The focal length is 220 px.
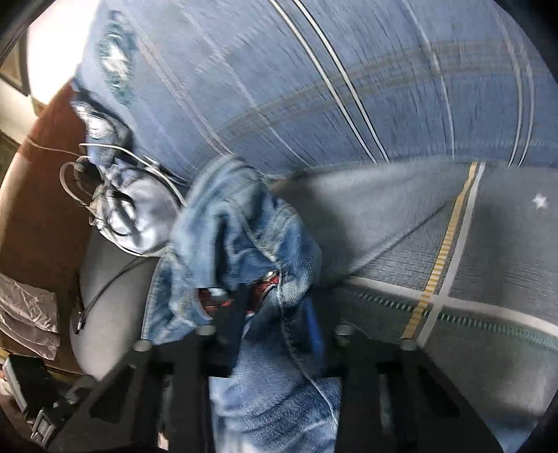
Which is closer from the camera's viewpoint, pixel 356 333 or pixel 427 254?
pixel 356 333

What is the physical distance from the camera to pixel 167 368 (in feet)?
0.200

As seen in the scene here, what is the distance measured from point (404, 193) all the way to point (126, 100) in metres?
0.377

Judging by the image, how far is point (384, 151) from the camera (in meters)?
0.157

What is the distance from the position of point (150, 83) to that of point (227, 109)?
12.4 centimetres

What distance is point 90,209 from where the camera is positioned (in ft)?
1.139

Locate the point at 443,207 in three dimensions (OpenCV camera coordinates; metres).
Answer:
(0.122, -0.019, 0.119)

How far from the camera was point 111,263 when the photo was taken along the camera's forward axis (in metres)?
0.302

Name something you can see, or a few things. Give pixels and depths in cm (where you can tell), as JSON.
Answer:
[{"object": "sheet", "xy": [488, 261]}, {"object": "pillow", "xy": [314, 87], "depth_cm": 13.3}]

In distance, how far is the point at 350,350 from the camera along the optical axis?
0.214ft

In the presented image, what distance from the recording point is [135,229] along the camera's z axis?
299mm

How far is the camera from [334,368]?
0.062 m

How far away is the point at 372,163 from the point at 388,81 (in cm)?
8.3

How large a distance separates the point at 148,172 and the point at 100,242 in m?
0.174

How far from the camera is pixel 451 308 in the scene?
0.088m

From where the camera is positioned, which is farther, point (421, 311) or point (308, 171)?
point (308, 171)

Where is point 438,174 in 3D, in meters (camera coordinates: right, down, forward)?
(0.134, -0.049, 0.133)

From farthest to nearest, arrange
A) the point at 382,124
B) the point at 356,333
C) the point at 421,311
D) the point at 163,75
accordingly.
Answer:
1. the point at 163,75
2. the point at 382,124
3. the point at 421,311
4. the point at 356,333
